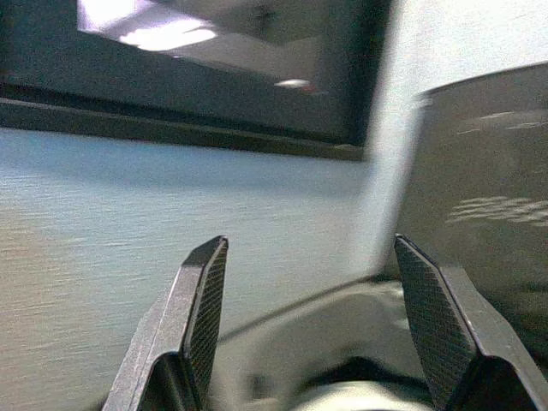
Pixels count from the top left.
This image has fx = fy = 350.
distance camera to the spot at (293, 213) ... 23.3 in.
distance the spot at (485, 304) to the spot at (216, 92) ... 17.5 in.
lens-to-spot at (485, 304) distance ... 3.1 in.
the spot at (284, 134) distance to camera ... 22.2 in.
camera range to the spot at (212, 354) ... 3.3 in.
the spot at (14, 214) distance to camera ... 13.5 in.
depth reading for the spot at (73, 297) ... 15.7 in.
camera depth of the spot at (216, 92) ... 18.4 in.
